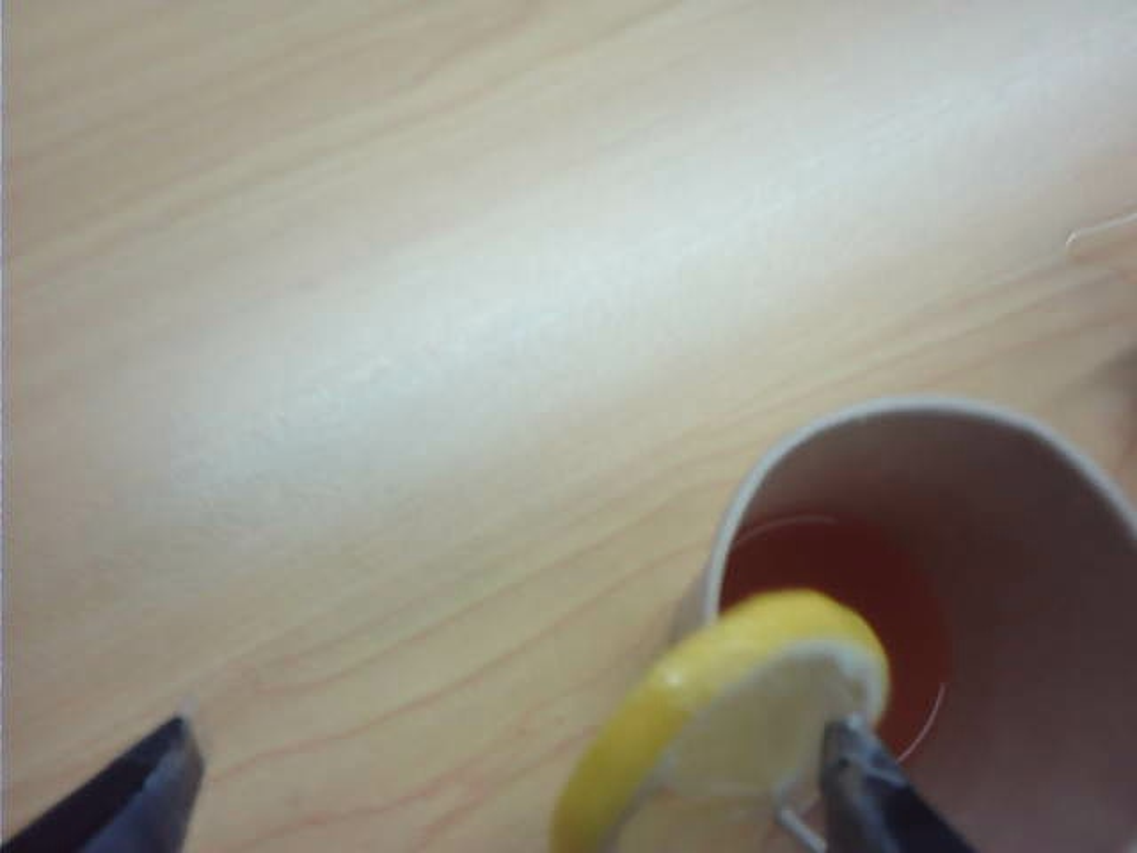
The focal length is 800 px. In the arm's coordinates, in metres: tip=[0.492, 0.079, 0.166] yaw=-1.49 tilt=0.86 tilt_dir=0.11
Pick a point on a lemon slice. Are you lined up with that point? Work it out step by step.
Lemon slice: pixel (738, 720)
Spot straight below the gripper: (551, 738)
Offset right in the image: about 0.027 m
Offset up in the image: about 0.004 m
Image right, in the arm's axes = (cos(yaw), sin(yaw)) = (cos(-1.49), sin(-1.49)) = (0.081, -0.997)
Image up, in the arm's axes = (-sin(yaw), cos(yaw)) = (0.997, 0.081)
Move = offset right * image right + offset up * image up = 0.027 * (0.081, -0.997) + 0.004 * (0.997, 0.081) = (0.006, -0.027) m
Target = tip + move = (0.492, 0.079) + (0.006, -0.027) = (0.498, 0.052) m
Length of the move = sqrt(0.006^2 + (-0.027)^2) = 0.028 m
Lined up (within 0.02 m)? 0.028 >= 0.02, so no
